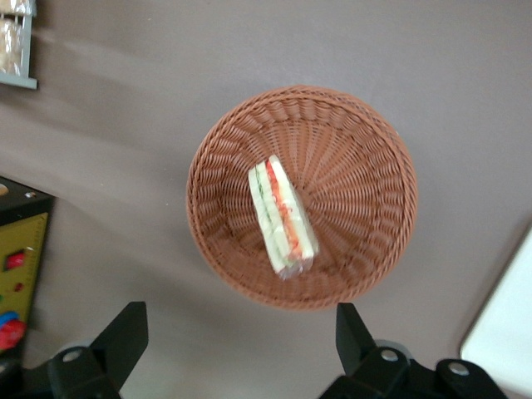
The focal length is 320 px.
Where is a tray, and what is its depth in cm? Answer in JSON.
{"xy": [509, 332], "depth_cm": 47.8}
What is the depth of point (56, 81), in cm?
45.6
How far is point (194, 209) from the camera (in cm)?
42.2
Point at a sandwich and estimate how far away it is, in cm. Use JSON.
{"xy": [283, 218], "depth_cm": 37.2}
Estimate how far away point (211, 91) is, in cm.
44.1
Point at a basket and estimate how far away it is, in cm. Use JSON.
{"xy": [366, 166], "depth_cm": 43.5}
